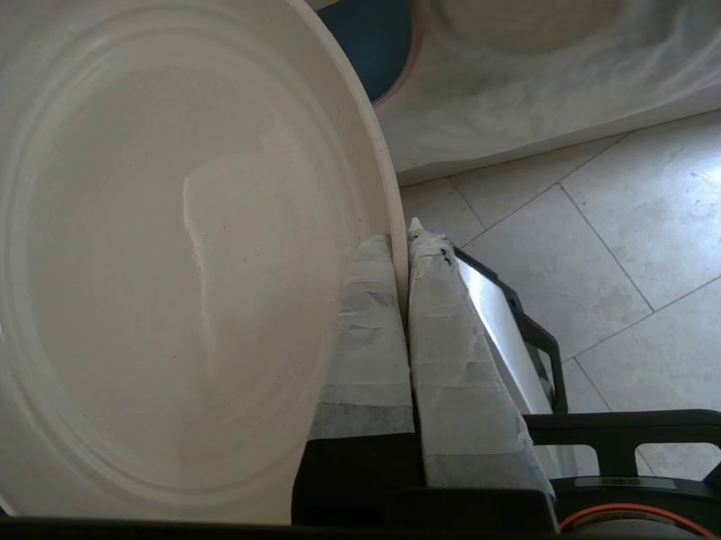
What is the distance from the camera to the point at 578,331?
1.045 m

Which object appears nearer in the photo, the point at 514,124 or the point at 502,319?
the point at 514,124

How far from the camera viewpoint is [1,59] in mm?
166

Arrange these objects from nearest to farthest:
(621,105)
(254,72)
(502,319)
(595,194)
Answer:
(254,72) < (621,105) < (502,319) < (595,194)

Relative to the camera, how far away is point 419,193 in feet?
3.836

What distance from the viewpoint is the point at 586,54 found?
0.585 metres

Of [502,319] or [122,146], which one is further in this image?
[502,319]

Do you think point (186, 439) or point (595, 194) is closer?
point (186, 439)

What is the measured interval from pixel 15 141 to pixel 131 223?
51 mm

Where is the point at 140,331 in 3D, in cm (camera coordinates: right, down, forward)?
(-9.0, 2.5, 19.7)

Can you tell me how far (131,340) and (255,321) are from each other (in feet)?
0.182

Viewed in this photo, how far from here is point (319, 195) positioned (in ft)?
0.562

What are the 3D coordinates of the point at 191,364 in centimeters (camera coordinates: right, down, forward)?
(-6.8, 3.8, 19.4)

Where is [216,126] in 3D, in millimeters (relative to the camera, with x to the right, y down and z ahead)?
(-54, -54, 181)

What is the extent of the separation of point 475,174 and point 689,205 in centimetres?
43.6

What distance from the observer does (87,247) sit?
197mm

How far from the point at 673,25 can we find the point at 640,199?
50.2cm

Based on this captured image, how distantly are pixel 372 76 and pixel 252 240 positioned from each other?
1.795 ft

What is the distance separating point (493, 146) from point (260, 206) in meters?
0.655

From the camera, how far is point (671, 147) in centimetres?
96.0

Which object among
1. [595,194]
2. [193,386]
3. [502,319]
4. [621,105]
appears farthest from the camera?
[595,194]

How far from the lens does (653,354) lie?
988 mm

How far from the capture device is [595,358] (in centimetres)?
103.1
